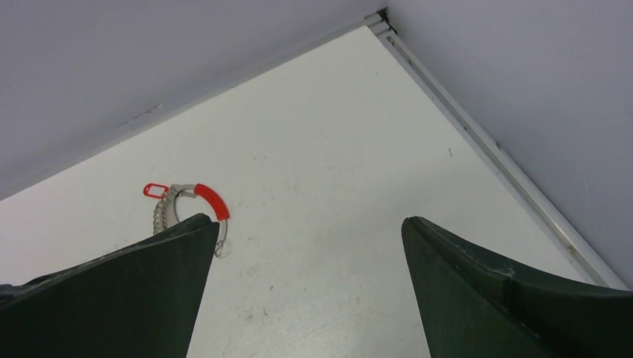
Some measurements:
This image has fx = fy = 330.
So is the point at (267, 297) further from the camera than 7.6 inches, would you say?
yep
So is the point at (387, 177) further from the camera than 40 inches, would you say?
nope
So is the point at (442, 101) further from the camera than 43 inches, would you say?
nope
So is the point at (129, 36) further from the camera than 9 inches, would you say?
yep
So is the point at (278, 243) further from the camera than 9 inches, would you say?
yep
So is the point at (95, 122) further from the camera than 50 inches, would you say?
nope
